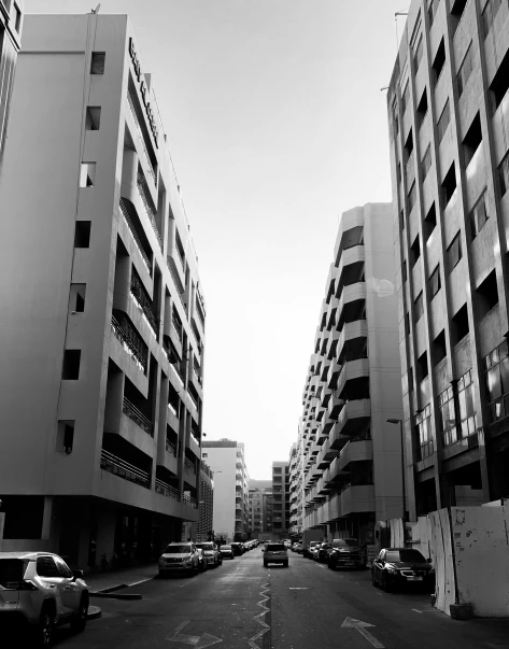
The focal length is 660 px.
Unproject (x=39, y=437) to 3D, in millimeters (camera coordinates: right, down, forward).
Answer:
(-9806, 5151, 30082)

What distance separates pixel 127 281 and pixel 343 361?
29292 millimetres

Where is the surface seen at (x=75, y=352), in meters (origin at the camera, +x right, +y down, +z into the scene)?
(-8.73, 1.37, 32.36)

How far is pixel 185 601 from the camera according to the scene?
64.9 feet

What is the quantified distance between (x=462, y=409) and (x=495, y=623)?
1564 centimetres

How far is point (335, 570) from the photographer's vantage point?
3914 centimetres

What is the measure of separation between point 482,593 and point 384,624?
9.34 ft

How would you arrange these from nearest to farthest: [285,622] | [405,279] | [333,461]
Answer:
[285,622] → [405,279] → [333,461]

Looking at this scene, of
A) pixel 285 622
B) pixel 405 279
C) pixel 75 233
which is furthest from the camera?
pixel 405 279

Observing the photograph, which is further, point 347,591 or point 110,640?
point 347,591

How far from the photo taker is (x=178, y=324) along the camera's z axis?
197 feet

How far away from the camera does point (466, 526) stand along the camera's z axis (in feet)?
50.6

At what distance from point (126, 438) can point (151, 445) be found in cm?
835

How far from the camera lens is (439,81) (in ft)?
110

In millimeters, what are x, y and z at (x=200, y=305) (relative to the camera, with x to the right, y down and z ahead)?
(-6415, -2295, 78978)

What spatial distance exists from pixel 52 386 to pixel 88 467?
4176 mm

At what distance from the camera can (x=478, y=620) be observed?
573 inches

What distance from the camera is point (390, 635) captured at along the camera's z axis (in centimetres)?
1213

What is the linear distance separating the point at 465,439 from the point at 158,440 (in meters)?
25.1

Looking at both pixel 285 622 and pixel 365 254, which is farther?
pixel 365 254

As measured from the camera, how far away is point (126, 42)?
37.1 m

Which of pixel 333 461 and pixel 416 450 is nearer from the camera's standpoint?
pixel 416 450

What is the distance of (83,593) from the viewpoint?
43.7 feet
